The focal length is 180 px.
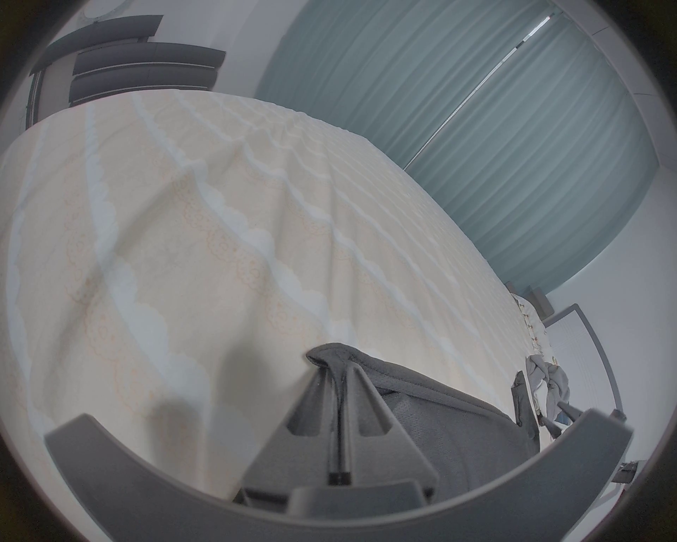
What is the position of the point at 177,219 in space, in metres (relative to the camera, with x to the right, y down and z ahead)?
(-0.097, -0.031, 0.088)

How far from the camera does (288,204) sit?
0.505 ft

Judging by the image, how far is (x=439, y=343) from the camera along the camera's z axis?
6.38 inches

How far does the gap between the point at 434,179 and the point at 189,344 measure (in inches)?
58.26

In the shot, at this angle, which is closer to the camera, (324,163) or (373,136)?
(324,163)

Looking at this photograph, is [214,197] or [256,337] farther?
[214,197]

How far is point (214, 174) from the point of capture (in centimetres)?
12.4

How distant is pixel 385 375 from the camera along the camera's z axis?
104 millimetres

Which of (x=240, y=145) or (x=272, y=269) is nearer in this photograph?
(x=272, y=269)

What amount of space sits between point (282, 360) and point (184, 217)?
0.10 metres

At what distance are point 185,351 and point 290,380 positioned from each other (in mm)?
50

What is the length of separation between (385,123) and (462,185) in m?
0.70

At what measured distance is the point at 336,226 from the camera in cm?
17.4

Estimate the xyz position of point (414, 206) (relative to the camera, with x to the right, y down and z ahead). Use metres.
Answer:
(0.197, -0.161, 0.426)

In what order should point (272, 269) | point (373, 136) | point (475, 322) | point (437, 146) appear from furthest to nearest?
point (373, 136), point (437, 146), point (475, 322), point (272, 269)

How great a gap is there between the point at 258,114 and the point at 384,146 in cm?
119.1

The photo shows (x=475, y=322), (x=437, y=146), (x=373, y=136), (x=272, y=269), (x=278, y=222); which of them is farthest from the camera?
(x=373, y=136)

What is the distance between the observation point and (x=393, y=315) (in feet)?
0.48

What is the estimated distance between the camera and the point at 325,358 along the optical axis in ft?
0.28

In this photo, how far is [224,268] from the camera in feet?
0.30

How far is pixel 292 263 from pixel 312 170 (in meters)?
0.16

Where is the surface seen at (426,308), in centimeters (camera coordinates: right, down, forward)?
(9.7, 4.1, 18.2)

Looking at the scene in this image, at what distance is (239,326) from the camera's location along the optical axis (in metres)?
0.08
